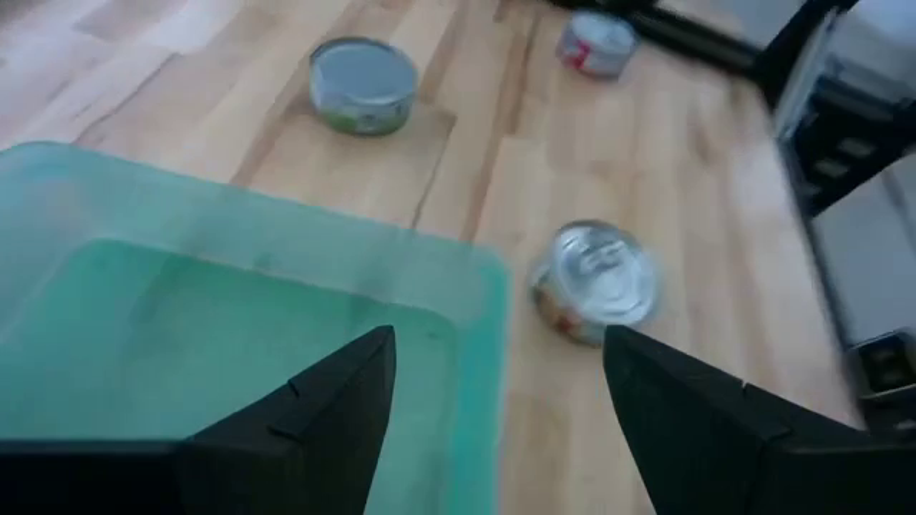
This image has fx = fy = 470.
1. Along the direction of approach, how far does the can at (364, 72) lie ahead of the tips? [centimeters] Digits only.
30.1
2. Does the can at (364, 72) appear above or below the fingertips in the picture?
above
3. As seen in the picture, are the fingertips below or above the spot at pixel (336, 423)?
above
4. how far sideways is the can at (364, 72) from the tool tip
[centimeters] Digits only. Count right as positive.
-8.9
